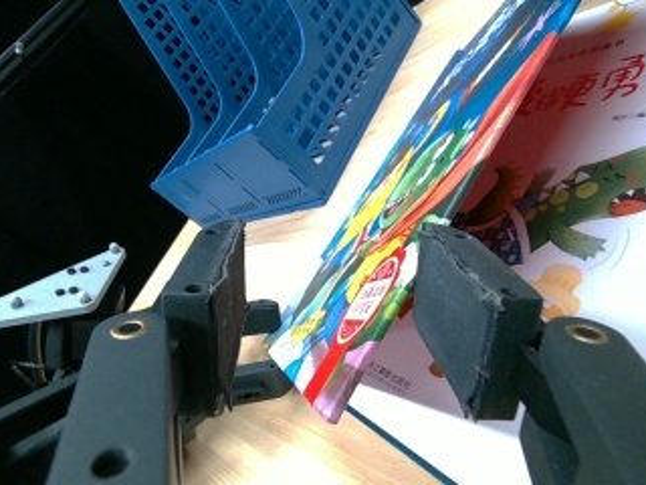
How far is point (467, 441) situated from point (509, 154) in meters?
0.164

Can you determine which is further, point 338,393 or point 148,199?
point 148,199

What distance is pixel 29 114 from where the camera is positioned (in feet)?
3.331

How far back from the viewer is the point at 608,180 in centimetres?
20.7

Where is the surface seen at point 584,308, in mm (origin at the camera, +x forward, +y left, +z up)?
(179, -103, -26)

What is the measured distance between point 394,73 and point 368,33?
0.158ft

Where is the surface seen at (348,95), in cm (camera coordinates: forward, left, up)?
(42.0, -2.3, 13.9)

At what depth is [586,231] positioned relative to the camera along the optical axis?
0.199m

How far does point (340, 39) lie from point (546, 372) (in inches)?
16.02

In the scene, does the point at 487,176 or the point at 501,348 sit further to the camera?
the point at 487,176

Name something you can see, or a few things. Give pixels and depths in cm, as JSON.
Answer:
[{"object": "blue file holder", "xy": [273, 122], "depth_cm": 36.2}]

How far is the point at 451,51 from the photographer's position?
402 millimetres

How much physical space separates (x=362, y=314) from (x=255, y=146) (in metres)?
0.247

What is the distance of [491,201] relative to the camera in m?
0.249

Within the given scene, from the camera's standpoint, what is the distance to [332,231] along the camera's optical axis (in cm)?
35.3

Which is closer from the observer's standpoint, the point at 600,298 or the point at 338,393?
the point at 338,393

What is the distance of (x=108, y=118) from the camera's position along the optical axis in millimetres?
1135

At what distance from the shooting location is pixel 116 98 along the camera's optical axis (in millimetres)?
1143
